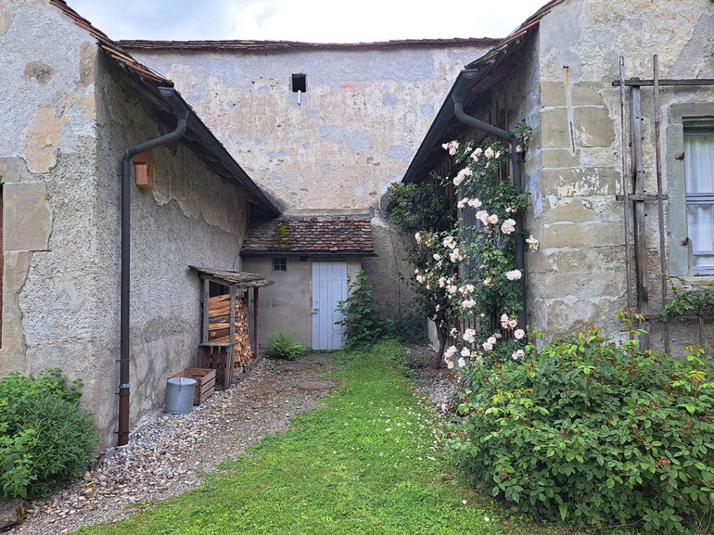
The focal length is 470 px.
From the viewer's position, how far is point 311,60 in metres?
12.3

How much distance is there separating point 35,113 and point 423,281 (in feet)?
17.3

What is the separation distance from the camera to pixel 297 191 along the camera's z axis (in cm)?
1222

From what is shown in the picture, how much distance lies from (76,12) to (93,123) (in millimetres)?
1040

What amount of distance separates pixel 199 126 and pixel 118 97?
0.86m

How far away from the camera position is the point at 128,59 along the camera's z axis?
4.07 meters

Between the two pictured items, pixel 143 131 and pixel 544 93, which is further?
pixel 143 131

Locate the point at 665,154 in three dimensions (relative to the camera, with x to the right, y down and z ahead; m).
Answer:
(2.65, -0.97, 4.01)

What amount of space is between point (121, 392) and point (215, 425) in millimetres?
1274

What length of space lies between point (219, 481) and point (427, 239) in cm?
420

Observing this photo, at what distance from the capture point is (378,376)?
7559 mm

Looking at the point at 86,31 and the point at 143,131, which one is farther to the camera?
the point at 143,131

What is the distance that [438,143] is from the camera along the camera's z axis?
22.1 feet

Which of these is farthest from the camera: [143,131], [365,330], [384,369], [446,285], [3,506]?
[365,330]

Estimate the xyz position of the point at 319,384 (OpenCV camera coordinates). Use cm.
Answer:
(-59, 185, 732)

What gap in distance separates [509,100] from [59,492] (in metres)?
5.33

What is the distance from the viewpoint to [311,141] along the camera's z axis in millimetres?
12281

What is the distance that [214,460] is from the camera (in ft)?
14.1

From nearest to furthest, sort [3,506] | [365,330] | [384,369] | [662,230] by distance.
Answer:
[3,506]
[662,230]
[384,369]
[365,330]

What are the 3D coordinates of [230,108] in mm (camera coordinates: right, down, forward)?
(-3340, -4205, 12297)

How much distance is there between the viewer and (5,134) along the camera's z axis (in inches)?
163

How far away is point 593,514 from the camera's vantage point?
283 cm

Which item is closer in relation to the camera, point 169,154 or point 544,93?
point 544,93
